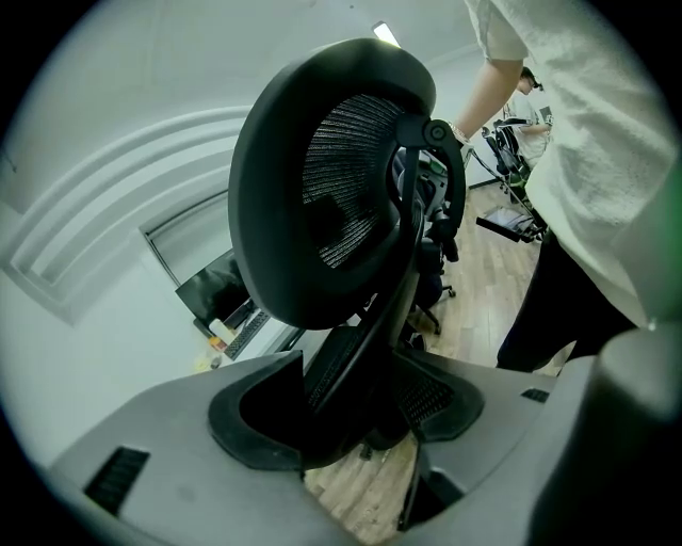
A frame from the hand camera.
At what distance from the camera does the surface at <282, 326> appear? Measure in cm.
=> Approx. 73.0 cm
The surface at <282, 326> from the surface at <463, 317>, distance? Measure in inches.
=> Approx. 47.8 in
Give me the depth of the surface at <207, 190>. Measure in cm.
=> Approx. 102.7 cm
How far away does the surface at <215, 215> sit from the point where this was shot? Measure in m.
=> Approx. 1.205 m
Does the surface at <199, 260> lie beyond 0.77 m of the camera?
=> Yes
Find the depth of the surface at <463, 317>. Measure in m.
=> Approx. 1.011 m
